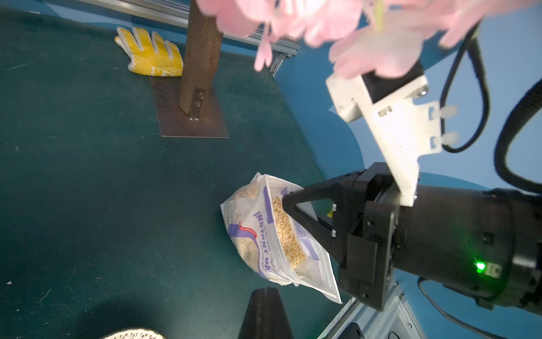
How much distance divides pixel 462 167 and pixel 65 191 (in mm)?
691

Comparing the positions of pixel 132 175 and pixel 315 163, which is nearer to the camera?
pixel 132 175

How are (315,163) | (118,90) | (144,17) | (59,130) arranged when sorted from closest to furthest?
1. (59,130)
2. (118,90)
3. (144,17)
4. (315,163)

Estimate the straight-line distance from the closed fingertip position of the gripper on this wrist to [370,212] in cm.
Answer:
7.4

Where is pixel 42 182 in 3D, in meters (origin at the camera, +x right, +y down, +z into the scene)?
(-0.297, -0.003, 0.250)

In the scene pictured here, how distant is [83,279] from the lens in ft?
0.773

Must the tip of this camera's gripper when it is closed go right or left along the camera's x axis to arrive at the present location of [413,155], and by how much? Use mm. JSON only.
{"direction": "right", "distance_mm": 87}

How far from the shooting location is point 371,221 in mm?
116

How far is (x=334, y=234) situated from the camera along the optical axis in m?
0.159

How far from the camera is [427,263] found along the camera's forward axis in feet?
0.377

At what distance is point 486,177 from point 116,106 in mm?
703

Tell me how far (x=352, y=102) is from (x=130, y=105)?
39.0 cm

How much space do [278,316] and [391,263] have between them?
9.9 centimetres

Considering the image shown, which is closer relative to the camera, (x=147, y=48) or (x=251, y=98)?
(x=147, y=48)

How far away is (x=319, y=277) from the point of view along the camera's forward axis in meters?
0.208

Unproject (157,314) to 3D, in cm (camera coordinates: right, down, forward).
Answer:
(-15.0, 16.6, 25.8)

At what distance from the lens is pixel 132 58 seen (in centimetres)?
35.5

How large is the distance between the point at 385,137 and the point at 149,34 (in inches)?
20.60

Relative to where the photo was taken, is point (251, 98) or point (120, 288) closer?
point (120, 288)

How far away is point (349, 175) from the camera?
16.1cm

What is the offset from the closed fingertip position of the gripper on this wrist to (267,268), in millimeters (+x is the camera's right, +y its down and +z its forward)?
(0, 36, 110)

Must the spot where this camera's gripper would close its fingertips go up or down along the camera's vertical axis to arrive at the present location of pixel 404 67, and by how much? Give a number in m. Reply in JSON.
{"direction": "up", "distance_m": 0.100}

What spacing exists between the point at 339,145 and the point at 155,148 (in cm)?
46.4

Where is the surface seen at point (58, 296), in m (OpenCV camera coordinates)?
(-0.244, 0.123, 0.220)

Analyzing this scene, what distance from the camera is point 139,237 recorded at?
0.919 ft

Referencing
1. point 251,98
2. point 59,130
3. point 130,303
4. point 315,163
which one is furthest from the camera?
point 315,163

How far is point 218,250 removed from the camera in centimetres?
32.9
